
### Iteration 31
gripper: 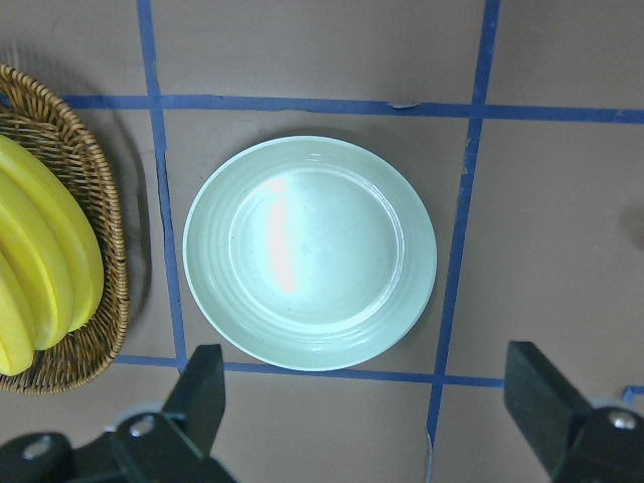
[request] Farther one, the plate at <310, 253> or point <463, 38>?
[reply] The plate at <310, 253>.

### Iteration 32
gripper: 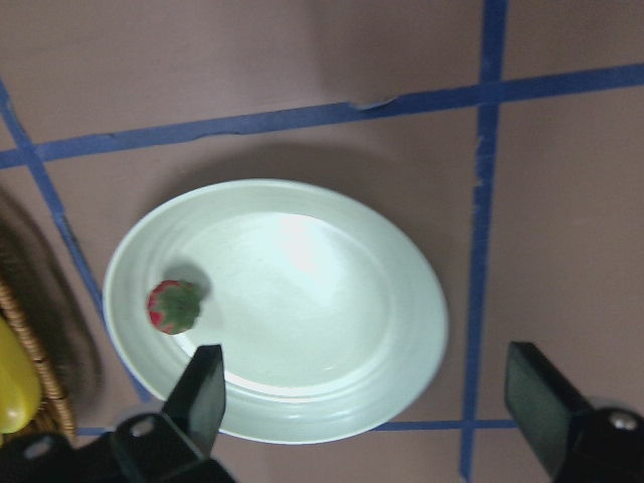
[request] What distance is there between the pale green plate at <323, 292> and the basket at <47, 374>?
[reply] Around 17.7 cm.
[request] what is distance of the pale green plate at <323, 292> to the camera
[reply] Around 27.5 cm.

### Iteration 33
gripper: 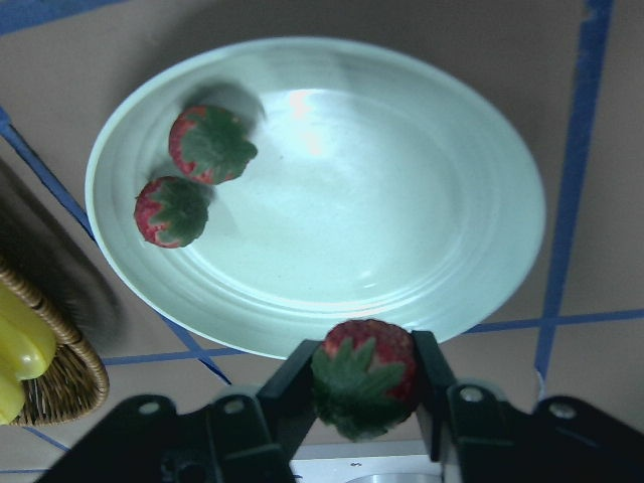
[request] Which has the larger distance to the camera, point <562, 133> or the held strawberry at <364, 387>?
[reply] Point <562, 133>.
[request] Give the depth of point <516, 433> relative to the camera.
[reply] Around 9.7 cm.
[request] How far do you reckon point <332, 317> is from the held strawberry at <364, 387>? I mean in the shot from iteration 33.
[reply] Around 15.4 cm.
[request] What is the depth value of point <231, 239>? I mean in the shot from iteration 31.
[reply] Around 37.9 cm.
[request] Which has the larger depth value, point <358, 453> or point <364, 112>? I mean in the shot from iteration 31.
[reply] Point <358, 453>.
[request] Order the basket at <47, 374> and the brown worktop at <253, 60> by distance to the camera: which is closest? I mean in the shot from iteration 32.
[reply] The brown worktop.
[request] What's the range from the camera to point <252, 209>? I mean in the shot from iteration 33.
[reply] Around 22.1 cm.
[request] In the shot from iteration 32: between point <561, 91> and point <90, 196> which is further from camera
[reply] Point <90, 196>.
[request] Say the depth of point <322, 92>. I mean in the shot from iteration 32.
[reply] Around 22.0 cm.
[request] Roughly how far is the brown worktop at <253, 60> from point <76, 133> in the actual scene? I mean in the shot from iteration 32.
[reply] Around 10.3 cm.
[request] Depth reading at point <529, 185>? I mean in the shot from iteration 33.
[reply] Around 18.4 cm.
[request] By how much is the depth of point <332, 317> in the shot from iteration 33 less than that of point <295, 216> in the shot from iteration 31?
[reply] 9.5 cm.
